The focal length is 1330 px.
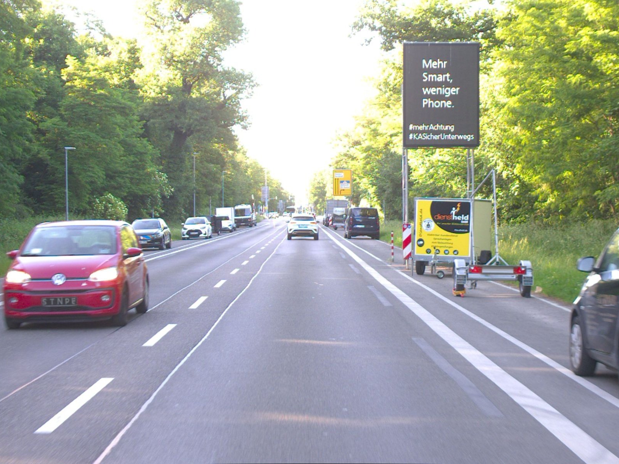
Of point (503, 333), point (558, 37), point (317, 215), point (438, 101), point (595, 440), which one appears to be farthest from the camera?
point (317, 215)

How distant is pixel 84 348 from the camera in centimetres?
1489

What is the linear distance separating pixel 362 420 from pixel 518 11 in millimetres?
46957

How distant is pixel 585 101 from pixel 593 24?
402 centimetres

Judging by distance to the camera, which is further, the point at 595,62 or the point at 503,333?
the point at 595,62

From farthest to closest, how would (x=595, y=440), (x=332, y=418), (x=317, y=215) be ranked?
1. (x=317, y=215)
2. (x=332, y=418)
3. (x=595, y=440)

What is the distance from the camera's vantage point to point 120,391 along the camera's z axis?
36.9ft

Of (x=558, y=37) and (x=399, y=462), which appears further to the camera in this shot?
(x=558, y=37)

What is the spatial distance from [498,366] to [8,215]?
4853cm

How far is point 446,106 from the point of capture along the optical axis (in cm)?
3920

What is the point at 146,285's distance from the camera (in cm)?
1891

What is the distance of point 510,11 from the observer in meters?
55.2

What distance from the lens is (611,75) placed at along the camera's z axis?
40852 millimetres

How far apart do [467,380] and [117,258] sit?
7.52m

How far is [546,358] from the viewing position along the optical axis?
14.3 metres

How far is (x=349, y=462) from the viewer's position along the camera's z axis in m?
8.11

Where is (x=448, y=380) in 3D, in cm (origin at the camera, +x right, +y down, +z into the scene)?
(128, 135, 1218)

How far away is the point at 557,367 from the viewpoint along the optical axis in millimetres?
13444

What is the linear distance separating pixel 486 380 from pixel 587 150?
34.9 meters

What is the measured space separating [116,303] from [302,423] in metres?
8.80

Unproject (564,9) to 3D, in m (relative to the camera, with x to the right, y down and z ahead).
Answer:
(9.46, -8.21, 49.13)

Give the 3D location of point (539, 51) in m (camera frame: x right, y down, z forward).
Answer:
(7.79, -6.08, 44.94)
